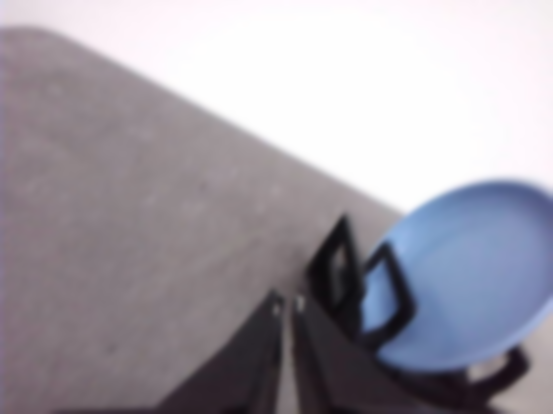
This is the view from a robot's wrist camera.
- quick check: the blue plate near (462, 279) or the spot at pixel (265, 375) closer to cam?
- the spot at pixel (265, 375)
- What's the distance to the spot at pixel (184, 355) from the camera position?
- 26.5 cm
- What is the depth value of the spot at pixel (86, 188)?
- 36.0 cm
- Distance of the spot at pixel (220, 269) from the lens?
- 35.7 cm
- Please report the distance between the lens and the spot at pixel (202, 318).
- 29.9 cm
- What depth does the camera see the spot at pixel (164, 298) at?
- 29.6 cm
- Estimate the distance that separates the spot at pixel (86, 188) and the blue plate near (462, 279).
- 35.3 cm
